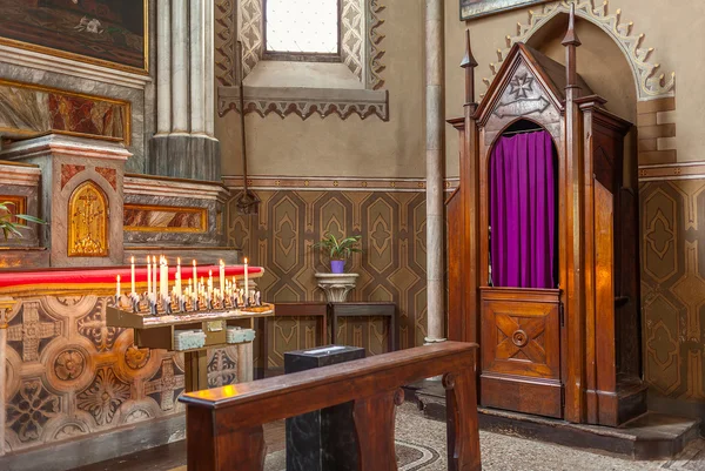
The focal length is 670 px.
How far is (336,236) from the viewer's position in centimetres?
758

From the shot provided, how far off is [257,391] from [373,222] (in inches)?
200

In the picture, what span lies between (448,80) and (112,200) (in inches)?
152

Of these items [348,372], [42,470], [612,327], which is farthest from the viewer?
[612,327]

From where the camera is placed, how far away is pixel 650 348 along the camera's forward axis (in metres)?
5.94

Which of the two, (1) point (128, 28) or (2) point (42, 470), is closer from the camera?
(2) point (42, 470)

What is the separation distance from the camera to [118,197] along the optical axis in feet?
16.9

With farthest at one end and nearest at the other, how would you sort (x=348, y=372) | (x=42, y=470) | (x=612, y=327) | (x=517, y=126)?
(x=517, y=126) → (x=612, y=327) → (x=42, y=470) → (x=348, y=372)

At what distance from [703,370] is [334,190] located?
13.3ft

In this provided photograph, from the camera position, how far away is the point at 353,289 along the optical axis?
759 cm

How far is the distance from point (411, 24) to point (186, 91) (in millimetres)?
2765

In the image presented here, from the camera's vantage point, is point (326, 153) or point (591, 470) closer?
point (591, 470)

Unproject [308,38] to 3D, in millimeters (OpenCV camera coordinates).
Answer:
(-524, -2347, 8023)

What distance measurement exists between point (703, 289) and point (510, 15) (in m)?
3.26

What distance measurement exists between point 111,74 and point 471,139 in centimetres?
340

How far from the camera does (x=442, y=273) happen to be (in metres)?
7.02

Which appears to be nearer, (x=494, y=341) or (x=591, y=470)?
(x=591, y=470)

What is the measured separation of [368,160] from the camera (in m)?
7.71

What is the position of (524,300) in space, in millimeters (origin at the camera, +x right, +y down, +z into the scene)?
(1359, 510, 5328)

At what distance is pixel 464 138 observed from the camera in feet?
19.0

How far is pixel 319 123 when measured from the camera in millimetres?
7672

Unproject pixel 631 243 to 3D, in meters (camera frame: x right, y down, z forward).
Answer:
(2.48, 0.07, 5.99)

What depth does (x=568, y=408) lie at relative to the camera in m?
5.04
